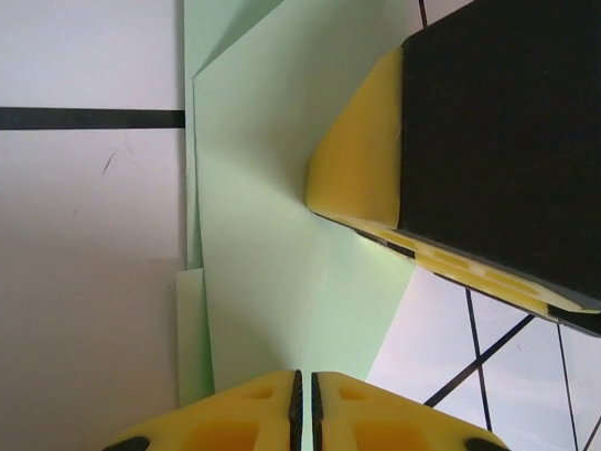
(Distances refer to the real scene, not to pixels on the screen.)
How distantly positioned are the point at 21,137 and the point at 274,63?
65 mm

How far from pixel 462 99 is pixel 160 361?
76 mm

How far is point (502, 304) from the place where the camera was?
200 millimetres

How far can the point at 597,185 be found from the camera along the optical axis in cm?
6.2

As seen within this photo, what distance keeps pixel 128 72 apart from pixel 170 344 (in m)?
0.057

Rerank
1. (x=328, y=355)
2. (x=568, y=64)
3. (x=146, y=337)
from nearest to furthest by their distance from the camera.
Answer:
1. (x=568, y=64)
2. (x=146, y=337)
3. (x=328, y=355)

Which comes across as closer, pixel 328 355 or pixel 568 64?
pixel 568 64

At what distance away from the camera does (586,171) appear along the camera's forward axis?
6.3cm

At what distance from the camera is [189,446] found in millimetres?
66

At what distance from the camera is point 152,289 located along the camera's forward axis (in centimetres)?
8.8

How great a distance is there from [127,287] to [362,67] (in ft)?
0.333

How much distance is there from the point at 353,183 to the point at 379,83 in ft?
0.067

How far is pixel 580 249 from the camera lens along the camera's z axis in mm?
60

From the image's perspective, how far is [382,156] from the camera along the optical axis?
8.4 centimetres

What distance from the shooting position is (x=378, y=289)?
5.44 inches

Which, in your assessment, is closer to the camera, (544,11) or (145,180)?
(544,11)

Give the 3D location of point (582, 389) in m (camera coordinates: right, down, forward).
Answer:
(0.178, 0.103, 0.270)

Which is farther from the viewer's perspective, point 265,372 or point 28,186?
point 265,372

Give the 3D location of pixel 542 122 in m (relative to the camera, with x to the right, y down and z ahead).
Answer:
(0.037, -0.016, 0.067)

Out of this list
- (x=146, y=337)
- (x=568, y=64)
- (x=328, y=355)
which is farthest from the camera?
(x=328, y=355)

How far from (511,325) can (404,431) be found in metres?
0.159

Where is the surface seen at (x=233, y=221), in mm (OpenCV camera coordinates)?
(-16, -1, 103)

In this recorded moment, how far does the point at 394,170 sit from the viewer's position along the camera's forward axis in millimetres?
82
